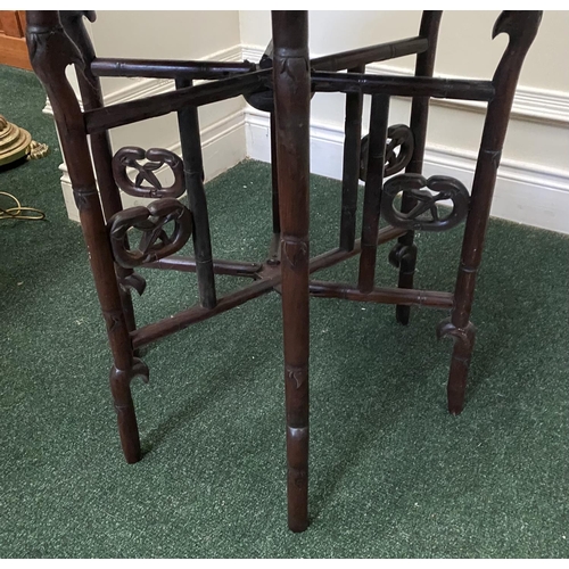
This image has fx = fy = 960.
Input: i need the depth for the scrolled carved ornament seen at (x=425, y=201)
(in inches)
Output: Roughly 41.9 in from the viewpoint.
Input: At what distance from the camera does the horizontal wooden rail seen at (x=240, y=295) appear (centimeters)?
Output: Approximately 117.1 cm.
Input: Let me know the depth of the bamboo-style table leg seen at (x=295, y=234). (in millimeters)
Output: Close to 920 mm.
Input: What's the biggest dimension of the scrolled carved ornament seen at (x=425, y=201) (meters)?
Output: It's about 0.097 m long.
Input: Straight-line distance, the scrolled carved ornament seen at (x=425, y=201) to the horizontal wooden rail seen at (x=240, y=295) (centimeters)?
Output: It comes to 25.7 cm.
